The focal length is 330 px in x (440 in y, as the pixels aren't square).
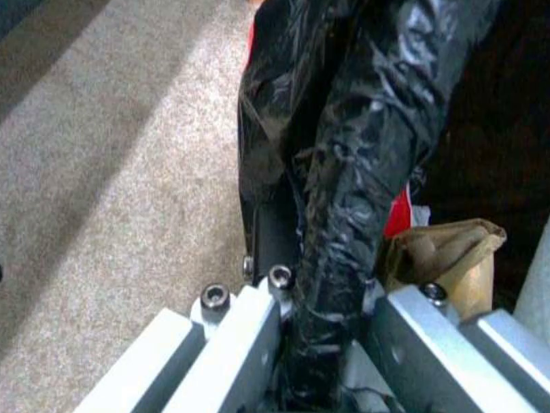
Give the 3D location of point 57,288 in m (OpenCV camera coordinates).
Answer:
(-0.239, 0.068, 0.359)

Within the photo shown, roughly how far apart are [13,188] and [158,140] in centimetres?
18.2

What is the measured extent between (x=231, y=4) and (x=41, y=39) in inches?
13.91

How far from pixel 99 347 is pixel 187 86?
33.6 cm

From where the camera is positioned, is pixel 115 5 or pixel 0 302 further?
pixel 115 5

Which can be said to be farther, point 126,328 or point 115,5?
point 115,5

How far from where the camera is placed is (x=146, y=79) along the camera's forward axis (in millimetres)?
531

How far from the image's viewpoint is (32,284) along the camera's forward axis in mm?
353

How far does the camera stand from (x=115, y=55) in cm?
53.6

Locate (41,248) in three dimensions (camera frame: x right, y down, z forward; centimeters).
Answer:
(-26.8, 3.6, 37.3)

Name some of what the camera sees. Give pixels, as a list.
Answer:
- crumpled brown paper bag (445, 250)

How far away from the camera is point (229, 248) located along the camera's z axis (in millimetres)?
442

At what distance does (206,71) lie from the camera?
579mm

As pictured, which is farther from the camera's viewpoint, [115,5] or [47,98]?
[115,5]

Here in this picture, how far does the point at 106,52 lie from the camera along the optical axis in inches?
20.98

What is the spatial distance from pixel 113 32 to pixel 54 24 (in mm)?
90

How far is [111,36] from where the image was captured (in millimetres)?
551

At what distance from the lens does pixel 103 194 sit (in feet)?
1.39
